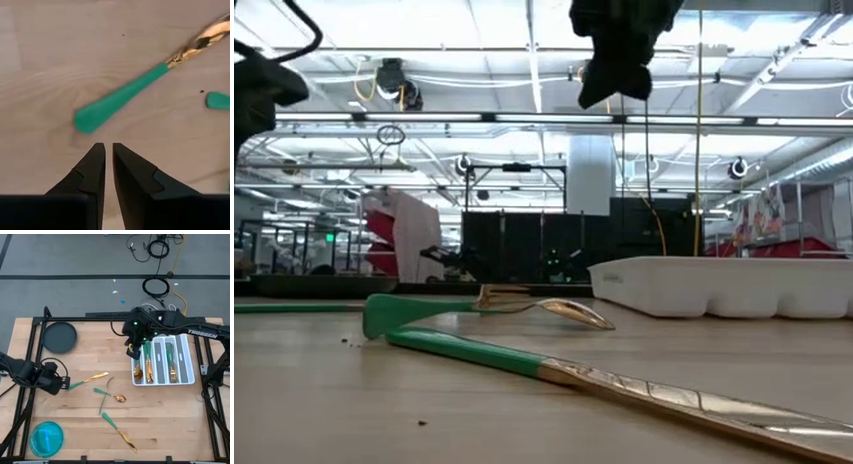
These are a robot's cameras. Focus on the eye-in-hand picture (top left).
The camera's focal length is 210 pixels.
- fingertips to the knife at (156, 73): 4 inches.
